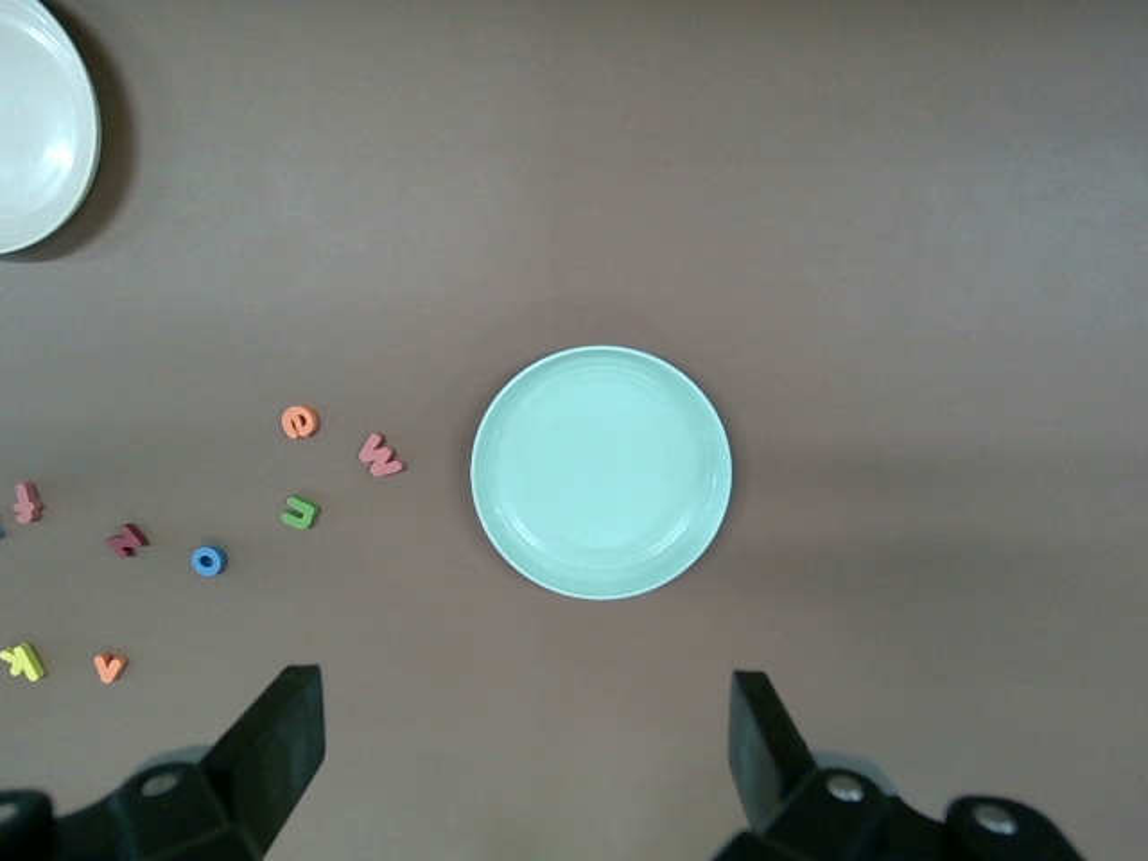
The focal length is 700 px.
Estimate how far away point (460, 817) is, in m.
0.614
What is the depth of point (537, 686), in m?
0.589
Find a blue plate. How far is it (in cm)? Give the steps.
Pixel: (600, 461)
Endpoints: (470, 472), (730, 472)
Span in the image = 730 - 470 = 260 px
Actual span ≈ 19.8 cm
Depth = focal length * actual span / span in the image = 700 * 19.8 / 260 = 53.3 cm
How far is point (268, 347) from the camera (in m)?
0.546
